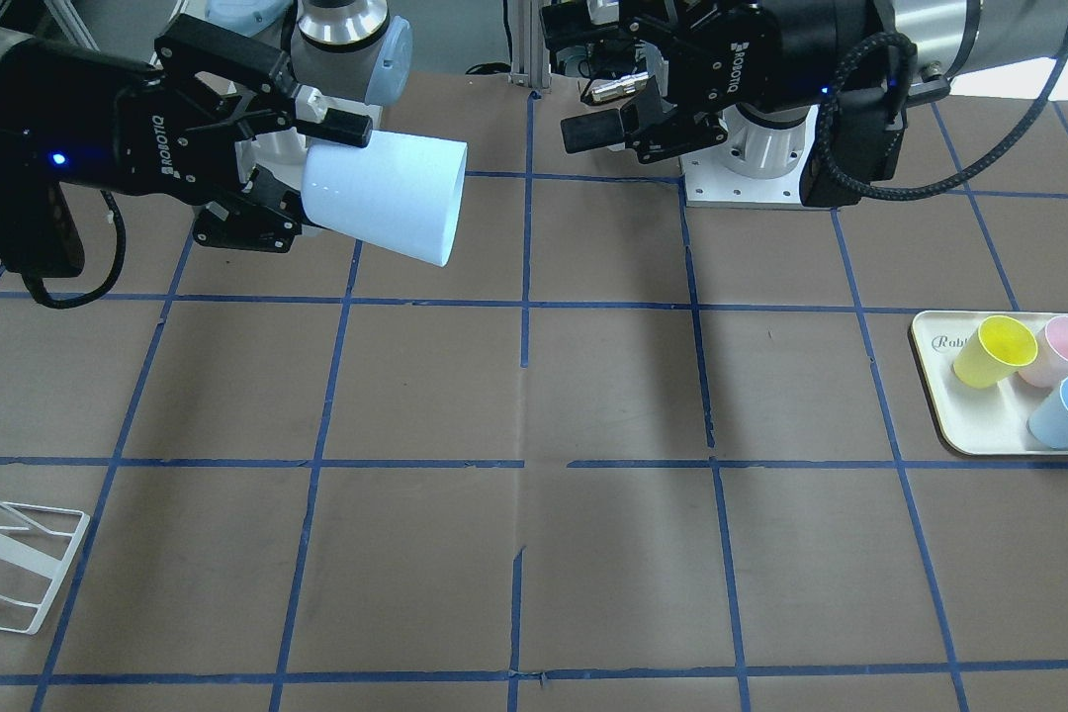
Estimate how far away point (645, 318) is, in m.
0.969
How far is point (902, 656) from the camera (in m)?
0.759
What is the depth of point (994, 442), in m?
0.893
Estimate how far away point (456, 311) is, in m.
0.959
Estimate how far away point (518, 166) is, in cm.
109.7
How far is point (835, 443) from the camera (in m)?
0.882
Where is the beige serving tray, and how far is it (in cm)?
(997, 417), 90.9 cm
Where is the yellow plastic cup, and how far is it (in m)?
(999, 346), 0.919 m
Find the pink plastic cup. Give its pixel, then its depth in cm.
(1066, 345), 91.8 cm
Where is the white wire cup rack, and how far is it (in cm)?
(2, 570), 75.3 cm
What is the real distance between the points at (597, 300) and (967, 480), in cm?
53.2
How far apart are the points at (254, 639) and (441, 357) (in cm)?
39.0
